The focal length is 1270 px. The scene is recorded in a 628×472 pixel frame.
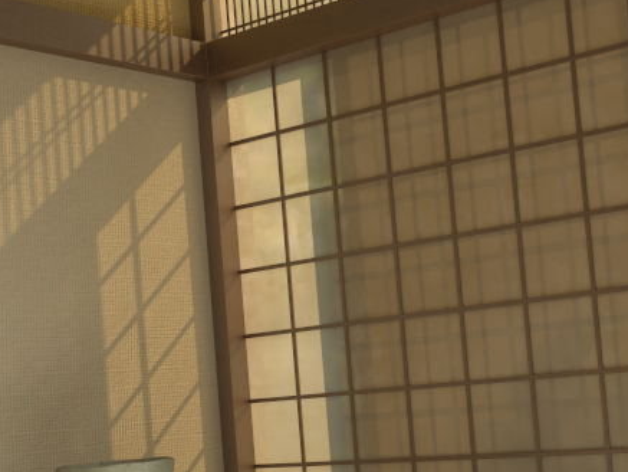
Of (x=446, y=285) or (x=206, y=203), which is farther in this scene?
(x=206, y=203)

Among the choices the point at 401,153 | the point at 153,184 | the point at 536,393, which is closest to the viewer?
the point at 536,393

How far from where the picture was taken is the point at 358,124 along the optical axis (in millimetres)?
4621

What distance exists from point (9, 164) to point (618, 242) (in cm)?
201

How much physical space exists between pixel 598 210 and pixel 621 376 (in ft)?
1.71

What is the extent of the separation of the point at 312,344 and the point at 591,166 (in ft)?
4.27

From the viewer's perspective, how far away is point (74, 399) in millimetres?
4391

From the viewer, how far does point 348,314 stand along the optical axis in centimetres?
461

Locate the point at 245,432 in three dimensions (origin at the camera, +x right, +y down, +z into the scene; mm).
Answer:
(-262, 750, 4870)

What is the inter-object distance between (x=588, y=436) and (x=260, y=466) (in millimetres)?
1426

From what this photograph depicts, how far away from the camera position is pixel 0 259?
4.25 m

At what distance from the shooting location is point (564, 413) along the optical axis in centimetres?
401

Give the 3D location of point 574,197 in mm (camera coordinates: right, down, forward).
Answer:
(827, -122, 4019)

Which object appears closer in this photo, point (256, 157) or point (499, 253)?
point (499, 253)

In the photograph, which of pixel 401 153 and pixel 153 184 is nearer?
pixel 401 153

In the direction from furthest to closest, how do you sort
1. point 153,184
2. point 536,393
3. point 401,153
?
point 153,184 → point 401,153 → point 536,393

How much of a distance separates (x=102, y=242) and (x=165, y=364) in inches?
20.1

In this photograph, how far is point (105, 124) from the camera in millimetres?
4679

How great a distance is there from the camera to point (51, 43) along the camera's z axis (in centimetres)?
446

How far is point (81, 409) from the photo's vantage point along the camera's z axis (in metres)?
4.41

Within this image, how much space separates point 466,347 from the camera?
168 inches

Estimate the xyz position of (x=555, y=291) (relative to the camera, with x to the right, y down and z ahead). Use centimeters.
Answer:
(78, 18, 405)

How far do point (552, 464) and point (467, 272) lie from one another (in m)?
0.70
